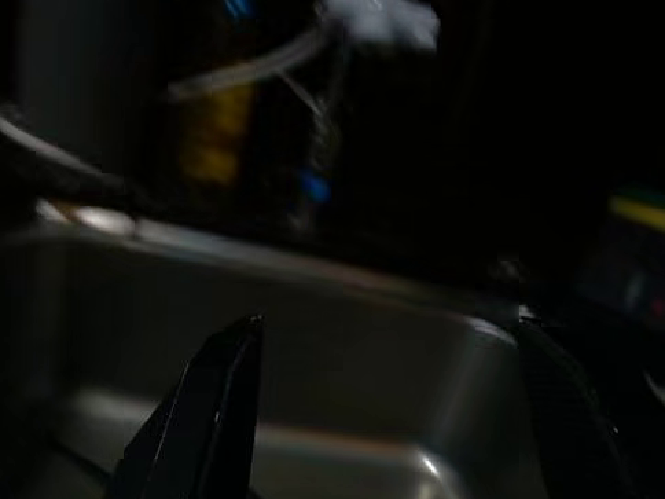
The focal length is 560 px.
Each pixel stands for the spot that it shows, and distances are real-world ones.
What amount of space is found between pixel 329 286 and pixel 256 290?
7.4 cm

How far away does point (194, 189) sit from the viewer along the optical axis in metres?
0.62

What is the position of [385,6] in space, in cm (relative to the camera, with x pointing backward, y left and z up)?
(-39.8, -3.8, 17.3)

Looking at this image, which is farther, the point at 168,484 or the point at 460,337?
the point at 460,337

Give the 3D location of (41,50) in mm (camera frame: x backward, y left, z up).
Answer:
(-508, 261, 179)

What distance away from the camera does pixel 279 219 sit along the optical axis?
0.63m

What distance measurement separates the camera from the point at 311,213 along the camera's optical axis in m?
0.61

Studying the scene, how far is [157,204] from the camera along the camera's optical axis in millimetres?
590

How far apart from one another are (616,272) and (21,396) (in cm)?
63.4

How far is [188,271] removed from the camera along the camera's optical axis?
0.56m

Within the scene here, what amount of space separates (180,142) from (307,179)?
0.489ft

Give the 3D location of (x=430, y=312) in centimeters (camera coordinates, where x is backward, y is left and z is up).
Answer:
(-57.8, -10.2, -6.5)

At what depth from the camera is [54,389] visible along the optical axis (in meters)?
0.55

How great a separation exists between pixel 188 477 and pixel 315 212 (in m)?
0.55

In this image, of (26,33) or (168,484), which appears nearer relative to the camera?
(168,484)

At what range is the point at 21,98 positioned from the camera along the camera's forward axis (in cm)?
53.1

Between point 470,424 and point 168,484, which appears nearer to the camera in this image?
point 168,484

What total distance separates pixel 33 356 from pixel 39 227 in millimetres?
124

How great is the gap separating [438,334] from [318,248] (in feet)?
0.51

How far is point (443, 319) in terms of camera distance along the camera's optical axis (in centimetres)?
57.8

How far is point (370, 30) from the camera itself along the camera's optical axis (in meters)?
0.40
